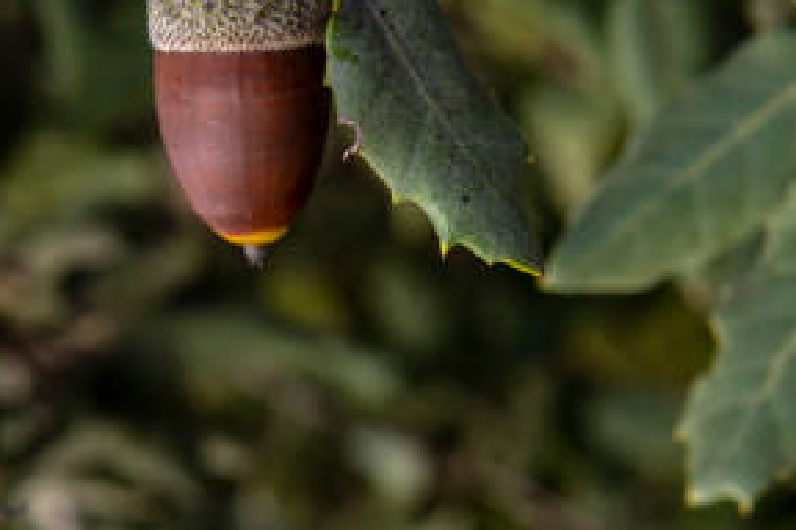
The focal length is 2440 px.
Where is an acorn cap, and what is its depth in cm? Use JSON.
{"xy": [236, 4], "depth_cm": 21.1}
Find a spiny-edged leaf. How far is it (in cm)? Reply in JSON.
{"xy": [427, 114], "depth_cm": 21.2}
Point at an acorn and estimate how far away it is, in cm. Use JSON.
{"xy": [241, 51], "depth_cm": 21.3}
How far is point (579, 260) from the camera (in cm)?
30.2
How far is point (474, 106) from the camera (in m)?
0.21
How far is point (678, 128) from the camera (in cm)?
30.6
